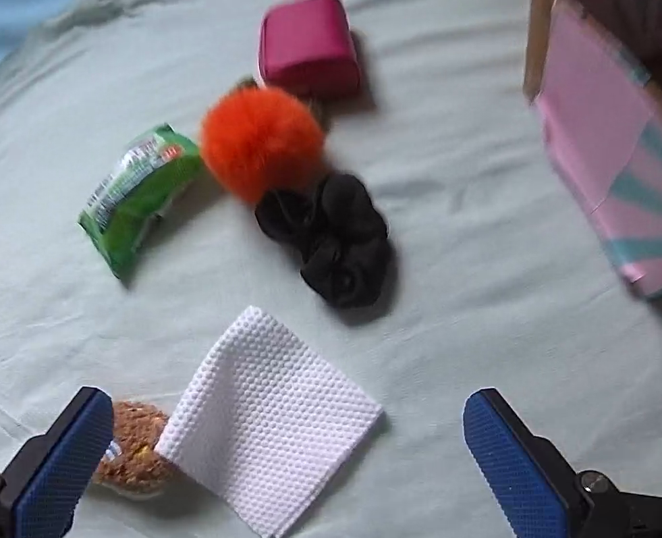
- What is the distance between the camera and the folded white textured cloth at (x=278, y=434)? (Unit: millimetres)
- Approx. 213mm
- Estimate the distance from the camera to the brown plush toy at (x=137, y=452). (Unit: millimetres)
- Approx. 184mm
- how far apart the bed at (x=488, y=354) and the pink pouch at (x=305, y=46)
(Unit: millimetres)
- Approx. 232mm
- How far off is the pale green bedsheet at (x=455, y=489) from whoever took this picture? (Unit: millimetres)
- Approx. 185mm
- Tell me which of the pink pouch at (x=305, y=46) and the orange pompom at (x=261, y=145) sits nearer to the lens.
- The orange pompom
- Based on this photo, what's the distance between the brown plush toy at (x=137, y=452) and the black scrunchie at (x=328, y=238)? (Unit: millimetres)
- Approx. 157mm
